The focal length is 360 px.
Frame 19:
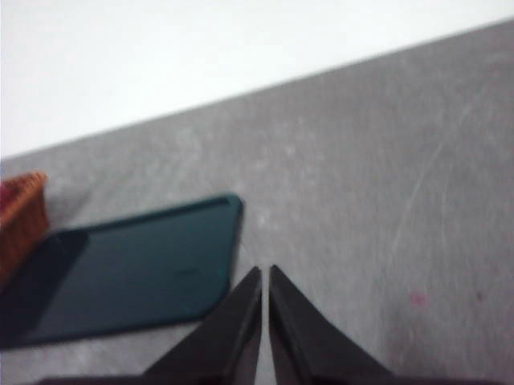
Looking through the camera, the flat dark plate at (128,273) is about 35 cm away.
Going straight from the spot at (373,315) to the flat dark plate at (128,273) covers 23 cm.
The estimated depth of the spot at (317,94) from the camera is 60 cm.
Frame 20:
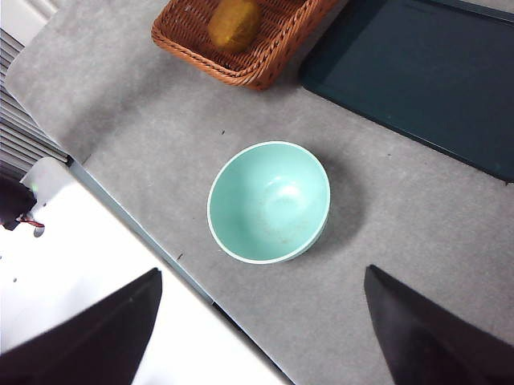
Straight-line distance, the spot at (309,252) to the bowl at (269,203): 7 cm.
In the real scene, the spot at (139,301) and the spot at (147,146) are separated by 41 cm, point to point.
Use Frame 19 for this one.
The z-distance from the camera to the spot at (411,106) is 47 cm.
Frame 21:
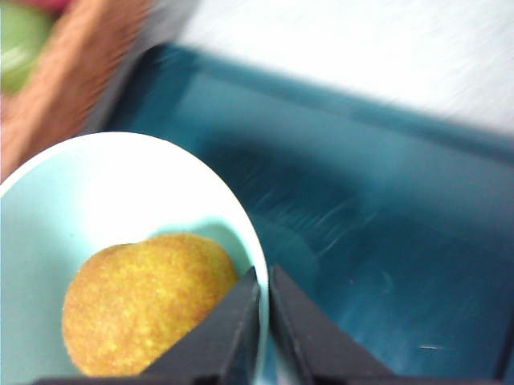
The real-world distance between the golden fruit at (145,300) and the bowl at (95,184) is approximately 5 cm.
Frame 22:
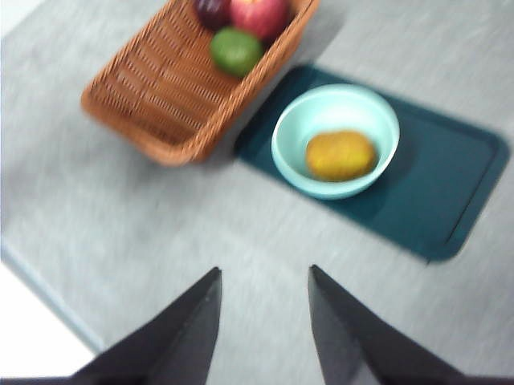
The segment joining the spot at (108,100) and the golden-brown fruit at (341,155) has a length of 31 cm.
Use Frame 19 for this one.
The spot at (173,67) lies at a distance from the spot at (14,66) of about 32 cm.
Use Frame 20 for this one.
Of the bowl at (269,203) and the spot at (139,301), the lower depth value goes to the spot at (139,301).
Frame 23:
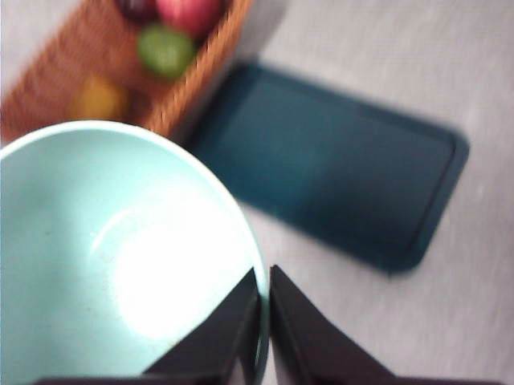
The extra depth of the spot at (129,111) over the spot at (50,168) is 29 cm.
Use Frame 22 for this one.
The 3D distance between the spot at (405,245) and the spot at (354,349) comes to 30 cm.
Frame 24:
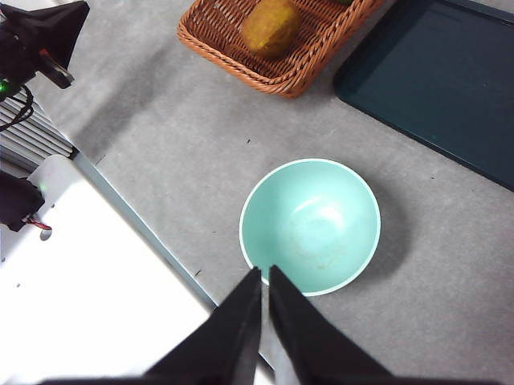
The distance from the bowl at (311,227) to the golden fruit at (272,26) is 22 cm.
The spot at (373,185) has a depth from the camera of 35 cm.
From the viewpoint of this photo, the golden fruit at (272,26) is 40 cm away.
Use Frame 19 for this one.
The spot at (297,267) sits 30 cm from the camera.
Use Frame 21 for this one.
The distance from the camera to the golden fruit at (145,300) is 11 cm.
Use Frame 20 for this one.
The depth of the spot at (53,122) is 56 cm.
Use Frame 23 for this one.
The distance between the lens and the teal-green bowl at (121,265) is 15 cm.
